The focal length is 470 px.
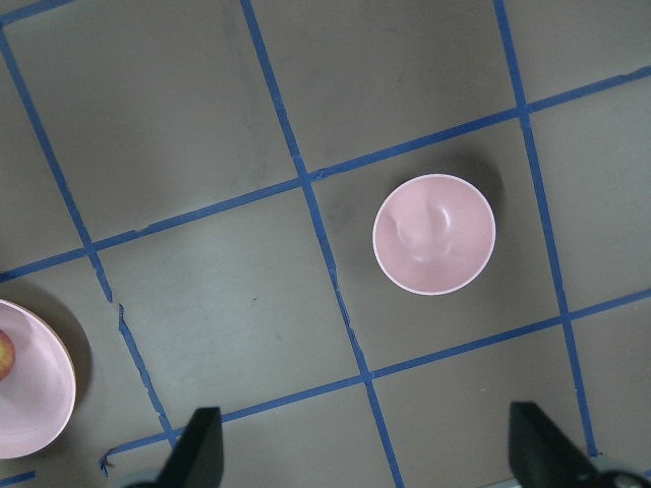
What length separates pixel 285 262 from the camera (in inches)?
20.47

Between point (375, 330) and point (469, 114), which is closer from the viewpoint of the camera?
point (469, 114)

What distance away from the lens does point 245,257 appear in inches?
20.38

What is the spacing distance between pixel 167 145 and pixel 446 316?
1.168 feet

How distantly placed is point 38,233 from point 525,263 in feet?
1.748

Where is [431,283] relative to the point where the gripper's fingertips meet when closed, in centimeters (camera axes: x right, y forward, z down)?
(9.7, 33.0, -1.9)

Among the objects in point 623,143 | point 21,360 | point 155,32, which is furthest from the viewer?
point 21,360

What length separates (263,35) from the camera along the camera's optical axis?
46.7 centimetres

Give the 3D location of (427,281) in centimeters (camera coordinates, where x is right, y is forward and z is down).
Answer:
(10.5, 49.3, 3.7)

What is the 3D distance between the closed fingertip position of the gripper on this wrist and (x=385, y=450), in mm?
461

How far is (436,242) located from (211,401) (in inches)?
12.56

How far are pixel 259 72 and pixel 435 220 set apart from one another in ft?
0.780

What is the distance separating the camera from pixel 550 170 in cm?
50.2

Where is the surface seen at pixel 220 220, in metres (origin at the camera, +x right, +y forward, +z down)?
(-0.115, 0.508, -0.027)

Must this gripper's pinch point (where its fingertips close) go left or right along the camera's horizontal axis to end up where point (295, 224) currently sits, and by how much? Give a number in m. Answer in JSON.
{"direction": "left", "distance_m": 0.046}

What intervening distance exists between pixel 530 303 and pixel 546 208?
0.108 m

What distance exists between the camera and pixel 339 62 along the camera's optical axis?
0.474m

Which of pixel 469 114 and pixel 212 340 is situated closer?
pixel 469 114

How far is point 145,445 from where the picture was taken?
567 mm

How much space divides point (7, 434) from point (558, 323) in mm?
654

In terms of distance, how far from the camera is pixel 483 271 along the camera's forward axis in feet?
1.729

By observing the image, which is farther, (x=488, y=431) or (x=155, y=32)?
(x=488, y=431)

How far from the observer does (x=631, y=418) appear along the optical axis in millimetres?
571

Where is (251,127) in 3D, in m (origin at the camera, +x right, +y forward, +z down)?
(-0.077, 0.487, -0.122)

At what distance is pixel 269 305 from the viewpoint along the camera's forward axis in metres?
0.531

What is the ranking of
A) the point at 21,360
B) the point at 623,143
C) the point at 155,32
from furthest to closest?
the point at 21,360 > the point at 623,143 > the point at 155,32

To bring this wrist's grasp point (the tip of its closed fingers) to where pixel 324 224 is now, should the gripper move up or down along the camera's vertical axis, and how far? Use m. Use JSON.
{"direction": "up", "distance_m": 0.081}
